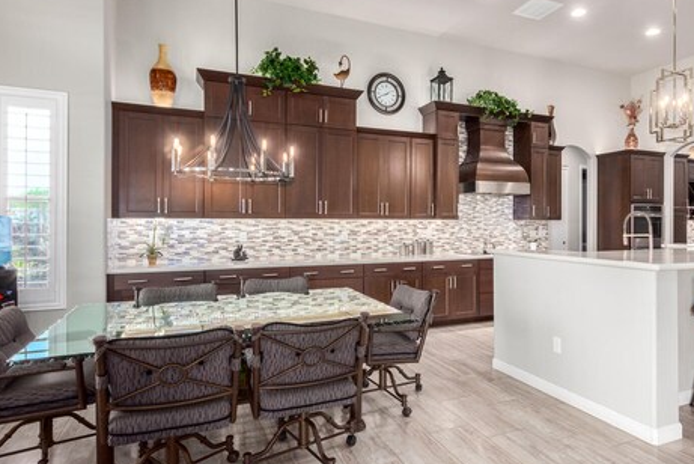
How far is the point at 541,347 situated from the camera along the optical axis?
355 centimetres

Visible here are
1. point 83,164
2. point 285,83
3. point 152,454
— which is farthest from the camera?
point 285,83

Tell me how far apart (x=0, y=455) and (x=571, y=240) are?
7.44 m

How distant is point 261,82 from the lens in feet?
17.0

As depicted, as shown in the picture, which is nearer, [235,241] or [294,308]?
[294,308]

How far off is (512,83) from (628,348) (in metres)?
5.01

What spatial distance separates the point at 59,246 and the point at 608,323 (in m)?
4.50

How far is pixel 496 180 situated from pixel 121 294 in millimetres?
4543

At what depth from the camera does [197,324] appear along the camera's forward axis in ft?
8.48

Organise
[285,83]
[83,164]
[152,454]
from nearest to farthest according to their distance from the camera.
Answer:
[152,454] → [83,164] → [285,83]

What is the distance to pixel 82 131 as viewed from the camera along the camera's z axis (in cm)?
433

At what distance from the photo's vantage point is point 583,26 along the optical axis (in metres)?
5.58

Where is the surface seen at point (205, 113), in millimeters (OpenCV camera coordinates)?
(-1481, -1268, 5086)

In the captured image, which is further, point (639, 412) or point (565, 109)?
point (565, 109)

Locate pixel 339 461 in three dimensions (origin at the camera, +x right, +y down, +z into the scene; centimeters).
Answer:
(-3, 131, 263)

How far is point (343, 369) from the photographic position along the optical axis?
7.88ft

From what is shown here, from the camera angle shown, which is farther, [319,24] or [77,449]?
[319,24]

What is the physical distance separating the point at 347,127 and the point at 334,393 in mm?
3808

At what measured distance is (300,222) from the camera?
576cm

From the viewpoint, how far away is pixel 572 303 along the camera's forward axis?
3.23 m

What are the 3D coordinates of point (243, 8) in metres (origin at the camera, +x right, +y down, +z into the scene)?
(-1.18, -2.61, 5.47)

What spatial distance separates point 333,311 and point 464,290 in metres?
3.43

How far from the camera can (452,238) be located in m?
6.43
